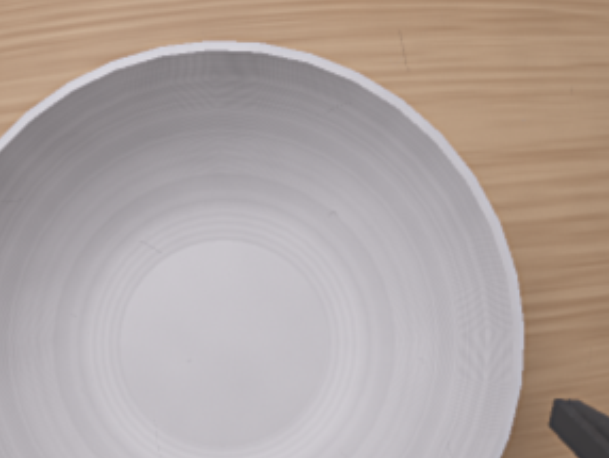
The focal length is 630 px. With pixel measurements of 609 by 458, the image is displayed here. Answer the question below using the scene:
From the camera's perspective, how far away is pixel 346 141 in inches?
7.69

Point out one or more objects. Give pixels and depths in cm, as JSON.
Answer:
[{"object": "bowl", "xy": [224, 341], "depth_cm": 20.7}]

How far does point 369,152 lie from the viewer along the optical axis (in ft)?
0.635

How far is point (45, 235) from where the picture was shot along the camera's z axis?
0.193 m

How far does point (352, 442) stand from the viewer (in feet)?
0.640

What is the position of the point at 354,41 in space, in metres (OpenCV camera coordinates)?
(0.020, -0.072, 0.237)

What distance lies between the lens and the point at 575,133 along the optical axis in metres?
0.234

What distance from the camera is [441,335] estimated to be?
0.189m

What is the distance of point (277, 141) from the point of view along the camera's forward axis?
203 millimetres

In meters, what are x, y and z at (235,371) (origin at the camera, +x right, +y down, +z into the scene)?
(-0.022, 0.047, 0.205)

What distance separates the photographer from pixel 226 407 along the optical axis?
7.95 inches
